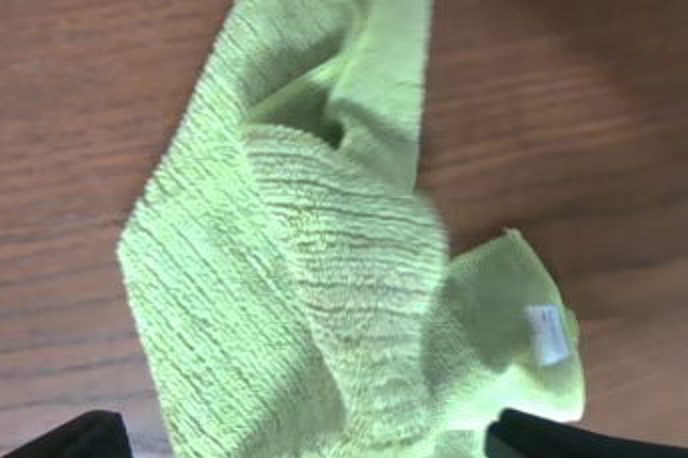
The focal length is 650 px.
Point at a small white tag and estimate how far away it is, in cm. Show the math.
Location: (551, 347)
Opposite edges: (542, 307), (556, 363)
Apparent size = sqrt((556 - 542)^2 + (363 - 307)^2) = 58 px
True size: about 2.2 cm
Depth = focal length * true size / apparent size = 650 * 2.2 / 58 = 24.7 cm
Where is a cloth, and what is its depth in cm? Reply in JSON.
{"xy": [339, 345], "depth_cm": 20.8}
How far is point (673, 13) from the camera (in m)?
0.28
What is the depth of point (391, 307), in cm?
21.4
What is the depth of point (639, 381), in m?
0.28
